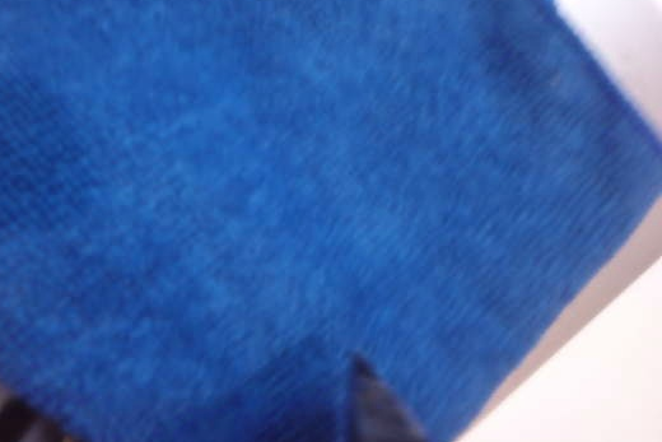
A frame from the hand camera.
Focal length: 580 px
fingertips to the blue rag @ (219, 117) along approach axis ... 0.040 metres
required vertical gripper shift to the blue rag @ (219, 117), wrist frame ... up: 0.027 metres
